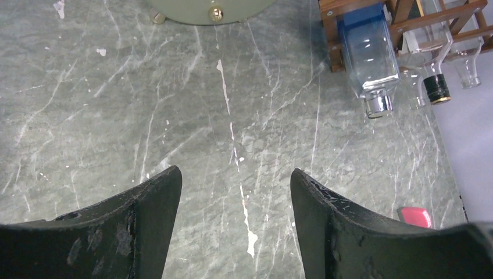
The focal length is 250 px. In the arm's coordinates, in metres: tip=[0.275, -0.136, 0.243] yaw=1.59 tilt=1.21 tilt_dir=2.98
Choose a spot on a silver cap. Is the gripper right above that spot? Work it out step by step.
Silver cap: at (379, 108)
Going straight down, the gripper lands at: (172, 194)
Offset right in the image ≈ 0.248 m
Offset up in the image ≈ 0.117 m
Image right, in the arm's axes = (cos(yaw), sin(yaw)) = (cos(1.59), sin(1.59)) = (-0.019, 1.000)
Image up, in the arm's axes = (-sin(yaw), cos(yaw)) = (-1.000, -0.019)
Move = offset right × image right + offset up × image up = 0.248 × (-0.019, 1.000) + 0.117 × (-1.000, -0.019) = (-0.122, 0.246) m
Target = tip + move = (0.275, -0.136) + (-0.122, 0.246) = (0.153, 0.110) m
Distance to move = √((-0.122)² + 0.246²) = 0.275 m
Lined up (within 0.02 m)? 0.275 ≥ 0.02, so no
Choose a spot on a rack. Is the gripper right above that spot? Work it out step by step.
Rack: at (332, 13)
Going straight down, the gripper lands at: (172, 194)
Offset right in the image ≈ 0.167 m
Offset up in the image ≈ 0.240 m
Image right, in the arm's axes = (cos(yaw), sin(yaw)) = (cos(1.59), sin(1.59)) = (-0.019, 1.000)
Image up, in the arm's axes = (-sin(yaw), cos(yaw)) = (-1.000, -0.019)
Move = offset right × image right + offset up × image up = 0.167 × (-0.019, 1.000) + 0.240 × (-1.000, -0.019) = (-0.243, 0.162) m
Target = tip + move = (0.275, -0.136) + (-0.243, 0.162) = (0.032, 0.026) m
Distance to move = √((-0.243)² + 0.162²) = 0.292 m
Lined up (within 0.02 m)? 0.292 ≥ 0.02, so no
